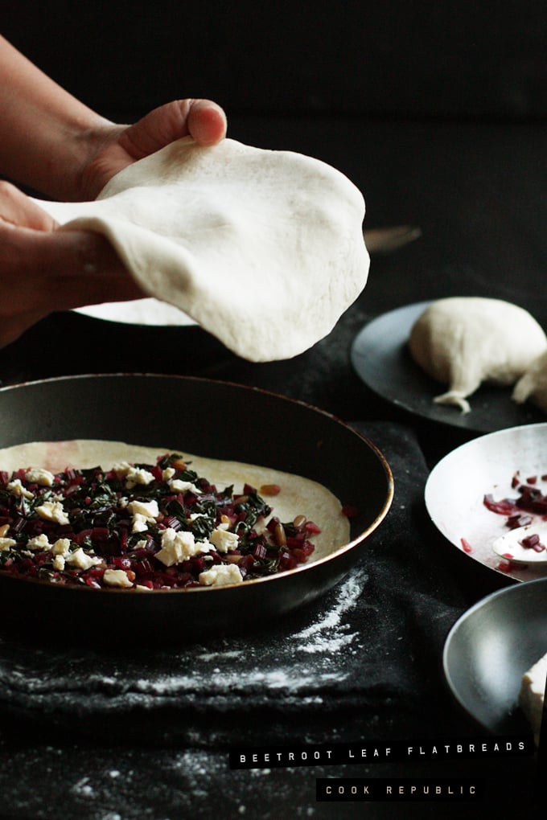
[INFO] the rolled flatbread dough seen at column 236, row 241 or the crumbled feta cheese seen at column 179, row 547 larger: rolled flatbread dough
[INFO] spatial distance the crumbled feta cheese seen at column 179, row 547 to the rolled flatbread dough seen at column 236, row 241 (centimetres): 18.9
